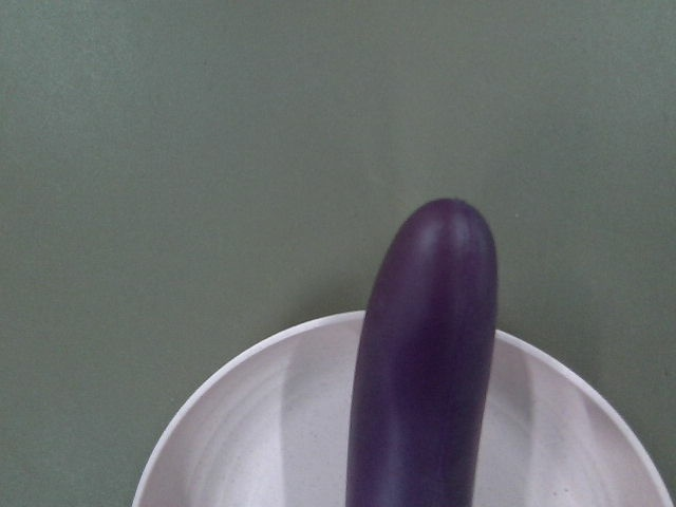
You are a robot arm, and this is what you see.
The range from the camera to the surface at column 319, row 194 is 20.8 cm.
The estimated depth of the surface at column 34, row 177 from the camera is 22.3 cm.
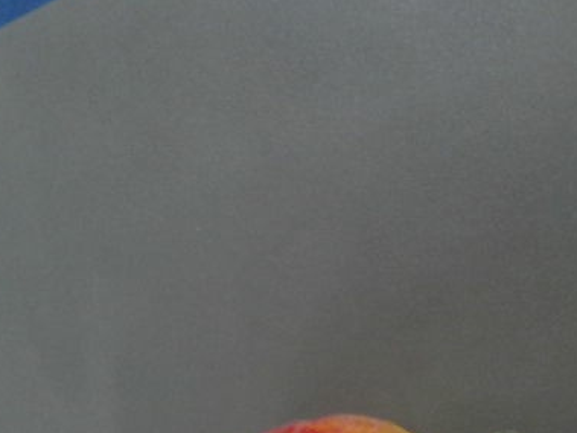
The range from the camera to the surface at column 107, row 142 is 21.1 cm.
The estimated depth of the surface at column 463, row 394 from the camera is 18.7 cm.
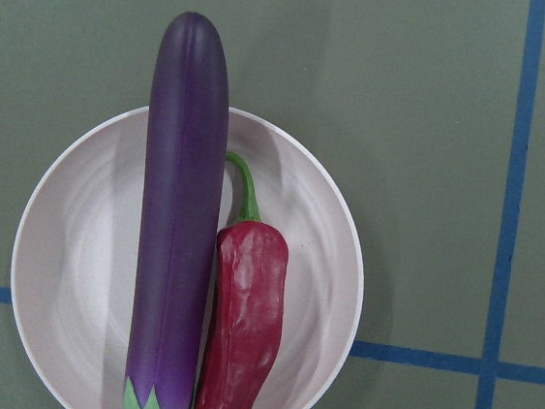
The range from the camera to the surface at column 277, row 306 is 23.8 cm.
The estimated depth of the surface at column 419, row 105 from the camera is 27.6 cm.
